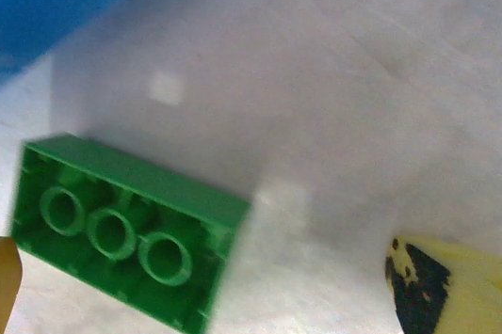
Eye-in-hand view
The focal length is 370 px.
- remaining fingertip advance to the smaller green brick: 0.007 m
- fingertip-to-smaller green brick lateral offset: 0.015 m left
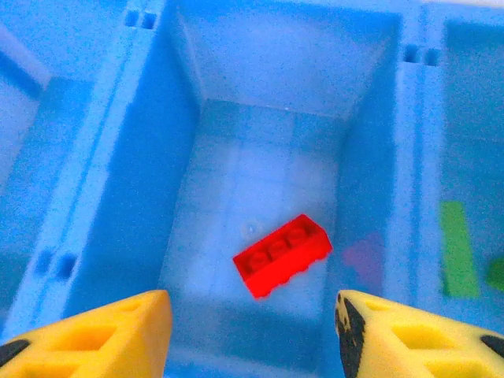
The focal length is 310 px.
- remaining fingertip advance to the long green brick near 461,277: 0.088 m
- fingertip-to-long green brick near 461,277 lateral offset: 0.138 m right
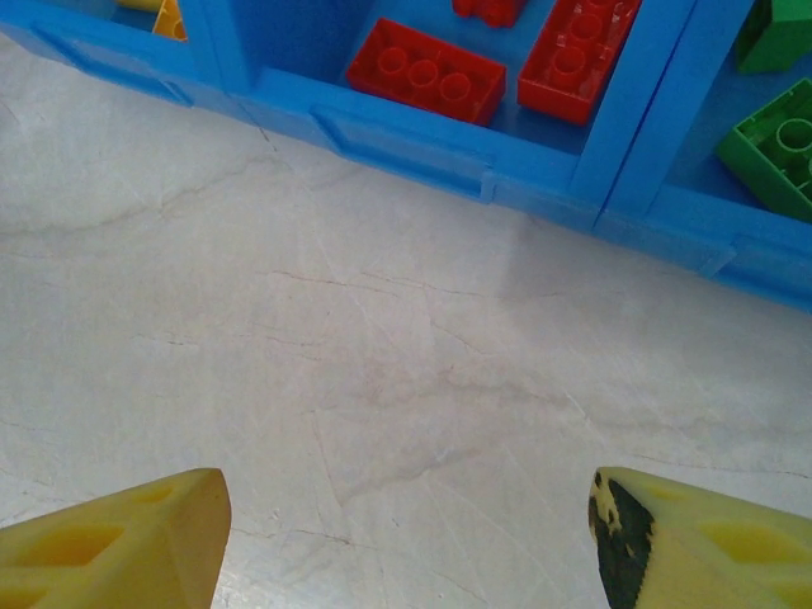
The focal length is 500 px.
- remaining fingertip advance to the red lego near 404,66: 0.172 m
